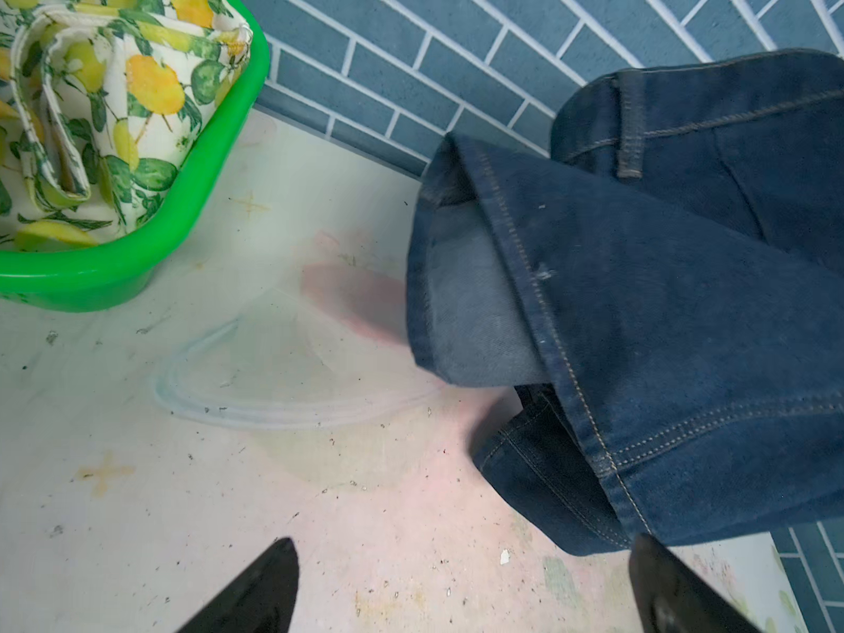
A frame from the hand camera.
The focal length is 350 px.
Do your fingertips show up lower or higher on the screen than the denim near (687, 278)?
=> In the image, the fingertips appear lower than the denim near (687, 278).
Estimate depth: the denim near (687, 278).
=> 17 cm from the camera.
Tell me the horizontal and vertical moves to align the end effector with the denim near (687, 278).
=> Translate 11 cm right and 3 cm up.
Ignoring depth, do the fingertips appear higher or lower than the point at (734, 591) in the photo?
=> The fingertips are higher in the photo.
